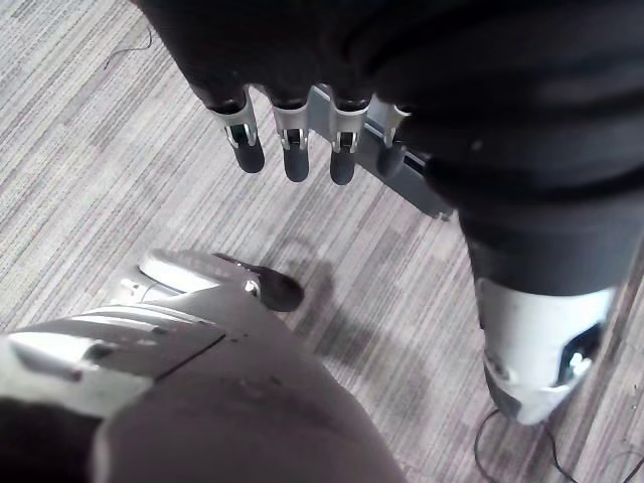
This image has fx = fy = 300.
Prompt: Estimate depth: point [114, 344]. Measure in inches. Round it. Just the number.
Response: 5

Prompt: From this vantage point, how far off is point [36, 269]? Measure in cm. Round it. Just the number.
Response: 51

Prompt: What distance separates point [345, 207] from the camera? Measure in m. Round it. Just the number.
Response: 0.61

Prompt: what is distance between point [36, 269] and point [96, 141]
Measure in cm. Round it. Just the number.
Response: 24

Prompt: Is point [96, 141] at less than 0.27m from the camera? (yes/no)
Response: No

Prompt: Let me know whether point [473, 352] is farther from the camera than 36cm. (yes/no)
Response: Yes

